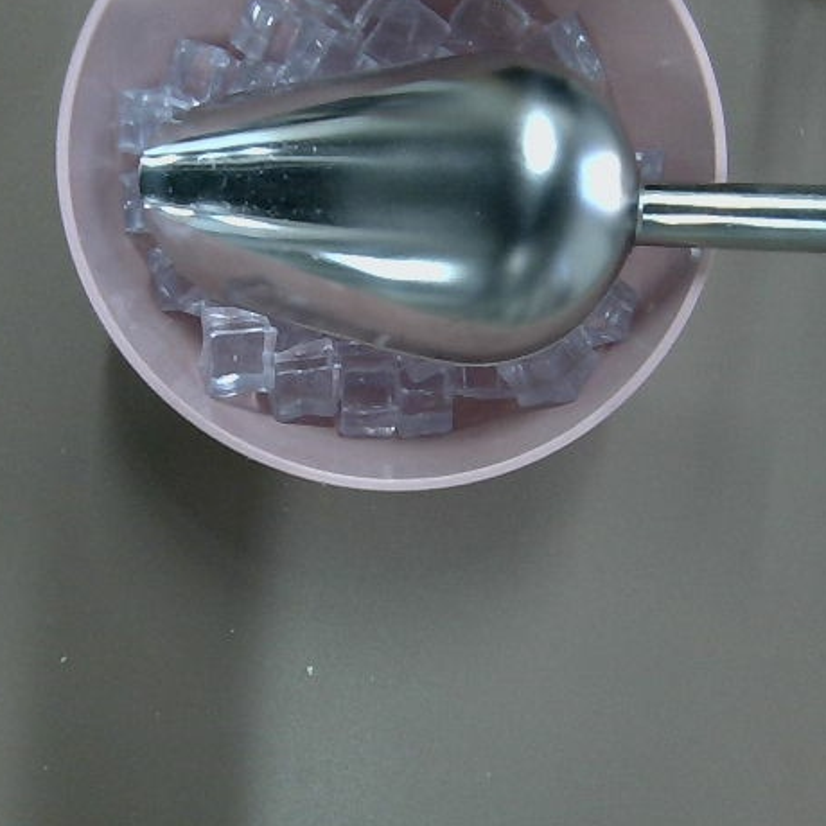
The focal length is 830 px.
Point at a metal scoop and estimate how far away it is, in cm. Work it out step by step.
Location: (446, 207)
Endpoints: (523, 64), (570, 329)
Size in the image = √((570 - 523)² + (329 - 64)²) = 269 px
Physical size ≈ 7.7 cm
Distance from the camera = focal length · physical size / size in the image = 830 · 7.7 / 269 = 23.8 cm
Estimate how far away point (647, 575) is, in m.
0.345
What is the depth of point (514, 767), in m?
0.340
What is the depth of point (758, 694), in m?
0.346
